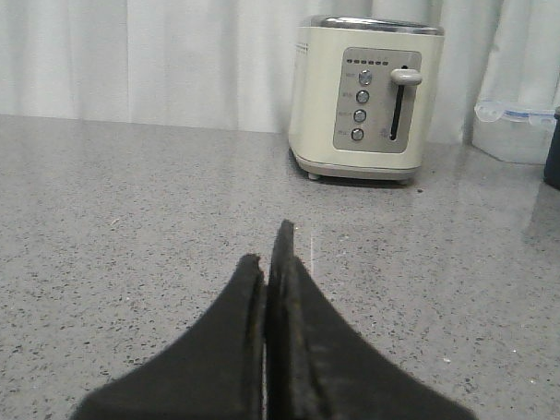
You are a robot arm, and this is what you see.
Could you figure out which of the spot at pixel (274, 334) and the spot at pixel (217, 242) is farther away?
spot at pixel (217, 242)

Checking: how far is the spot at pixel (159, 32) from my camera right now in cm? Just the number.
69

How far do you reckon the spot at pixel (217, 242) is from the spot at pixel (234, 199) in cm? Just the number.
10

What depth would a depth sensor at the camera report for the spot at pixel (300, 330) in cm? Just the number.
8

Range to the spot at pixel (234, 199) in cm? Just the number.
46

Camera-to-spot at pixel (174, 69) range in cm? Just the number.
71

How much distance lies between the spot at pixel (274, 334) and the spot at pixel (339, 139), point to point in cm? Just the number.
42

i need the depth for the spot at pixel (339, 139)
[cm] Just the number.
50

